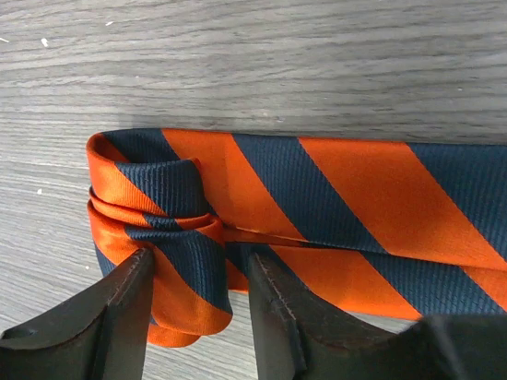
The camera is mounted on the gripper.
Would you need to slide right to line up with the cloth near (417,229)?
Options: Yes | No
Yes
For this image, determine the depth of the cloth near (417,229).
Options: 8.6 inches | 4.5 inches
4.5 inches
